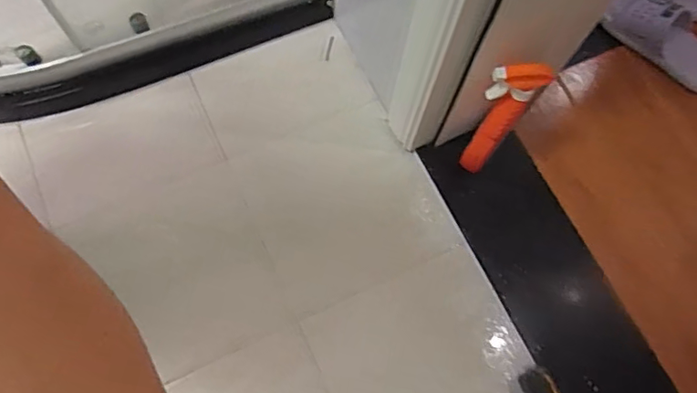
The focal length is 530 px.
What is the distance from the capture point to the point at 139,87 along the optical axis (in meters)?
0.953

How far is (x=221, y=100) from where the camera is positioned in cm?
96.7

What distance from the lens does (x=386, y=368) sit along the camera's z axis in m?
0.805

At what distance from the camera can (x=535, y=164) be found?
0.944m

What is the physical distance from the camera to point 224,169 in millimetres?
933

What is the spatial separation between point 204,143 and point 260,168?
0.109 m

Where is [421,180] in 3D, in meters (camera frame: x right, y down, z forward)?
(0.126, -0.028, 0.924)

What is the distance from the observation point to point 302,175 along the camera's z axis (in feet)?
3.068

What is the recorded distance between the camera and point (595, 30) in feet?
3.386

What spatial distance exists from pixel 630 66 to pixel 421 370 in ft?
2.336

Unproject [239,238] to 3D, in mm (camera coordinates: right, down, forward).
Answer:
(-184, 70, 896)

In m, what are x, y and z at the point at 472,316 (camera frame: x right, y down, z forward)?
(0.193, 0.187, 0.826)

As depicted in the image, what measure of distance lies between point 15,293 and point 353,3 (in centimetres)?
90.1

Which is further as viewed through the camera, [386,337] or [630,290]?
[630,290]

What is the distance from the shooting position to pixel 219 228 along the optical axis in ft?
2.959

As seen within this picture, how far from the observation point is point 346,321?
830 millimetres

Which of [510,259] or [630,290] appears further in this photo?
[510,259]

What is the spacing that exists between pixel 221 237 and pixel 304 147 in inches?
8.41

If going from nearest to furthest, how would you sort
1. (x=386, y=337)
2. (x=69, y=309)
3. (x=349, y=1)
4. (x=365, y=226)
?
(x=69, y=309) < (x=386, y=337) < (x=365, y=226) < (x=349, y=1)

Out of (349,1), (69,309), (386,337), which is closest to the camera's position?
(69,309)

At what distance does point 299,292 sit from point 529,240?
0.457 m

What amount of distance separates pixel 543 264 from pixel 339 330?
1.413 ft
